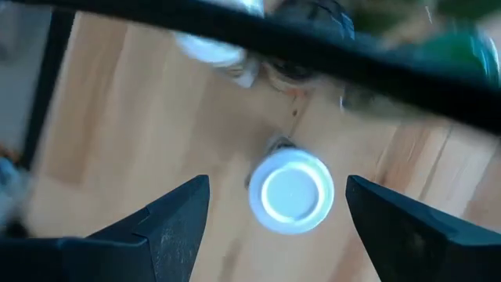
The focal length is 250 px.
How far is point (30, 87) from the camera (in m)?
0.246
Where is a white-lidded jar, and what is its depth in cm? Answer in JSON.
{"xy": [291, 193], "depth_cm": 13.2}
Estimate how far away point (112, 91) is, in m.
0.241
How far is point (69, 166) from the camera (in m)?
0.253
